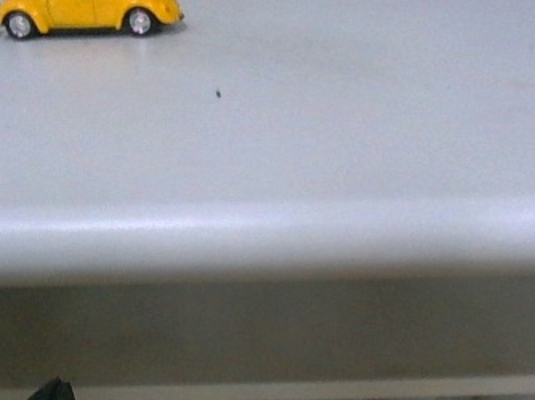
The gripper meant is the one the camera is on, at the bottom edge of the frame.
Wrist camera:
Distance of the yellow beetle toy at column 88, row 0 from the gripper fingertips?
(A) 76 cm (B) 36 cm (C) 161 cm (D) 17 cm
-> B
